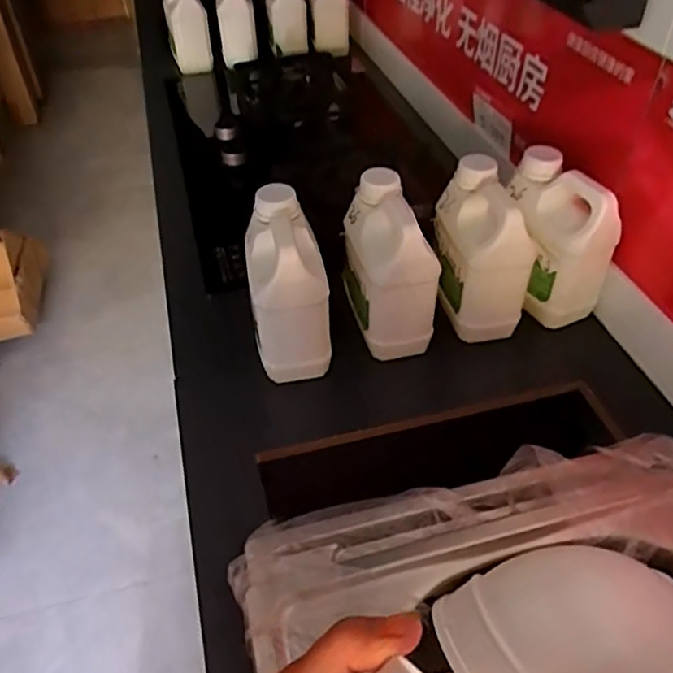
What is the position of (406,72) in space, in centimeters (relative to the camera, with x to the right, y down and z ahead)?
(14.5, -54.4, 126.7)

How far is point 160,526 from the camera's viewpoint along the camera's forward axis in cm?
158.8

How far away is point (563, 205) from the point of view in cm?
66.4

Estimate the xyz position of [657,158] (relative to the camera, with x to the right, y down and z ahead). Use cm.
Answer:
(32.4, -18.0, 61.9)

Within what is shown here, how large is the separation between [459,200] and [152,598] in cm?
125.2

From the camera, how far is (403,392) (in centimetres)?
77.7

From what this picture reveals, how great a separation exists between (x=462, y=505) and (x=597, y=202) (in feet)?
1.092

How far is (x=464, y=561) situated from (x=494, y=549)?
1.12 inches

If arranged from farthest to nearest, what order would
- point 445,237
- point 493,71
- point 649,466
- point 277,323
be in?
point 493,71 → point 445,237 → point 277,323 → point 649,466

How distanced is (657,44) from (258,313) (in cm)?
45.5

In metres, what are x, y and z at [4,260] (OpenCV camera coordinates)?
(-1.107, -0.253, 2.046)

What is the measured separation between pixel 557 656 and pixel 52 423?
1.867 meters

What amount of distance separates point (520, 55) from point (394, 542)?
25.15 inches

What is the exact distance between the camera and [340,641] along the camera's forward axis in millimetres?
232

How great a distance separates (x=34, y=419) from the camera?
6.465 feet

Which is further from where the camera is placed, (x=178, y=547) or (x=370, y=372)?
(x=178, y=547)

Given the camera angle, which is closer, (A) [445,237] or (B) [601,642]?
(B) [601,642]

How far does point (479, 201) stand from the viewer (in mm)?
669

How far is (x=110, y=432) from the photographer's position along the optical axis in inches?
73.30

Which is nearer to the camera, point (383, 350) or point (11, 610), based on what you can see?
point (383, 350)

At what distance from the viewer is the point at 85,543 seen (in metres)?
1.594

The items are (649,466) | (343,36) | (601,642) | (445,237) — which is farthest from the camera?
(343,36)

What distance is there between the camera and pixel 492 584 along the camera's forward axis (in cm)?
49.2
